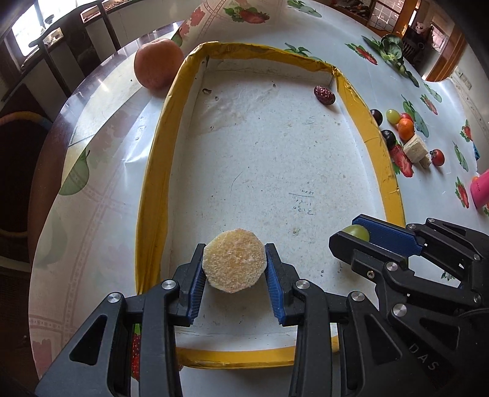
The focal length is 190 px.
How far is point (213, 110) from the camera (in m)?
0.180
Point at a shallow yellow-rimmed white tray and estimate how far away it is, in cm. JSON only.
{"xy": [247, 151], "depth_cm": 16.4}
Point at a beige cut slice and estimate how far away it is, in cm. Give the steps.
Pixel: (235, 258)
Endpoints: (205, 273), (264, 246)
Size in pixels = sqrt((264 - 205)^2 + (273 - 246)^2) = 65 px
True size: about 3.6 cm
Distance from the camera = focal length * true size / size in pixels = 190 * 3.6 / 65 = 10.5 cm
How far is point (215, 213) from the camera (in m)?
0.143
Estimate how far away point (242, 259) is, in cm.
9.9
